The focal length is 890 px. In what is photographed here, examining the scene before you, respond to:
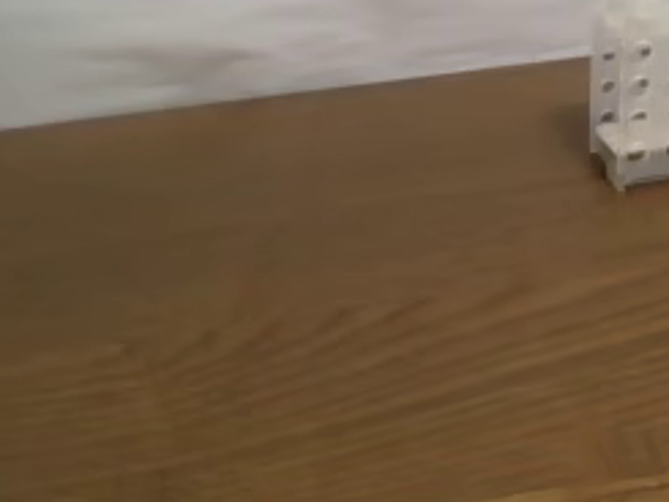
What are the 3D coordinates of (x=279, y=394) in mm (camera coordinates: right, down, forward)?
(-21, 58, 373)

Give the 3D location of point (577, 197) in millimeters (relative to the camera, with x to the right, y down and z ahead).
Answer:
(132, -29, 471)

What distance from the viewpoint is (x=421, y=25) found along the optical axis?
2.002ft

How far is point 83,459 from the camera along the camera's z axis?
0.357 meters

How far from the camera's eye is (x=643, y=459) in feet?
1.032

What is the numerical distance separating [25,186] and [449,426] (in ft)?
1.085

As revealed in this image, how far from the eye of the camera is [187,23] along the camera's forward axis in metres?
0.601

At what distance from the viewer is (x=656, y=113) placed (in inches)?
17.70

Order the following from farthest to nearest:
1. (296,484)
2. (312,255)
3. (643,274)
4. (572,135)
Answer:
1. (572,135)
2. (312,255)
3. (643,274)
4. (296,484)

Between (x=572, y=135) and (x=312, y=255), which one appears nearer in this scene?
(x=312, y=255)

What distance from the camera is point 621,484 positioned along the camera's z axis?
1.009ft

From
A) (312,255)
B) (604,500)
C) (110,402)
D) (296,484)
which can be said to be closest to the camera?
(604,500)

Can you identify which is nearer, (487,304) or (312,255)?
(487,304)

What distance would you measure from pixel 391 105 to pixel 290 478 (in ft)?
1.049

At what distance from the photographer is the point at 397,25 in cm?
61.0

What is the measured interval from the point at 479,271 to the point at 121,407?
173 millimetres

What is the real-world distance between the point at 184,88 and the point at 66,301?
0.228 meters

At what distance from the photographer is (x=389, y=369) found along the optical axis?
0.376 meters

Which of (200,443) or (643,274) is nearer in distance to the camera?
(200,443)

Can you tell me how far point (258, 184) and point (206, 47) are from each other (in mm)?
141

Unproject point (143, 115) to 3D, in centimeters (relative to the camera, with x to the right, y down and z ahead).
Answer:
(-13.2, -9.5, 62.3)

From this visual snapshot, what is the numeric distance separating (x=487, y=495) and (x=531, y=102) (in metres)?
0.325

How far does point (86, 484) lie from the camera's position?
0.345 metres
